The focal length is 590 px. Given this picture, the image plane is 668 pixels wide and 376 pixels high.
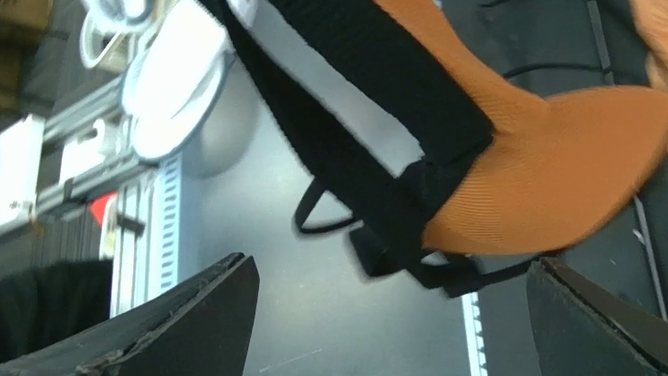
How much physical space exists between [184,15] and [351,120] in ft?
0.833

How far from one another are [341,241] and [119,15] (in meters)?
0.456

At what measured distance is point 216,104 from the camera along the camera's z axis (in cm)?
67.0

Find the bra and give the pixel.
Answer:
(527,160)

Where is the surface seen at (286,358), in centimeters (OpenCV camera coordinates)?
(-4.1, 14.9, 51.7)

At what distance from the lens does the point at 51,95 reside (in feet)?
8.979

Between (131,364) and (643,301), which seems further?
(643,301)

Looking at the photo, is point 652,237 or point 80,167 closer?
point 652,237

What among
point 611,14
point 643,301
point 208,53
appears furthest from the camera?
point 208,53

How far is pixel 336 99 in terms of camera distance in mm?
556

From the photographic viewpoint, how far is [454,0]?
1.597 feet

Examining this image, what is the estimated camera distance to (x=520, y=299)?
15.28 inches

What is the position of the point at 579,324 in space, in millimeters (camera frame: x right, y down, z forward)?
(44, 24, 101)

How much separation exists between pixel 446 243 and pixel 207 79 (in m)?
0.511

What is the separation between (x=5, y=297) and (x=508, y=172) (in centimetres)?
98.9

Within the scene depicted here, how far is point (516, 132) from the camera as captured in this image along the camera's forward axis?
0.154 meters

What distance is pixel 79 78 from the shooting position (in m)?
2.589

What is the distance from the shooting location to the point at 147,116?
26.88 inches
